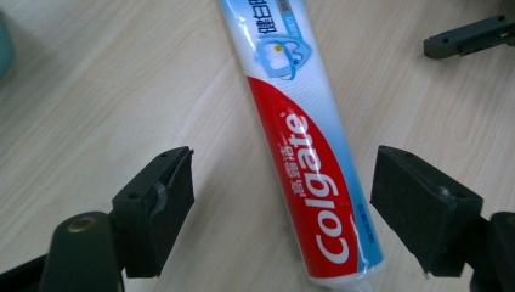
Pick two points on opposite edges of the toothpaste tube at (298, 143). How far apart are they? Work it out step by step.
True size ~ 3.8 cm
Opposite edges: (271, 152), (343, 130)
Apparent size = sqrt((343 - 271)**2 + (152 - 130)**2) = 75 px
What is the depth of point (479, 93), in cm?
18.9
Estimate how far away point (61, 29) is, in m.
0.147
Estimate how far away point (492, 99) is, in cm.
19.0
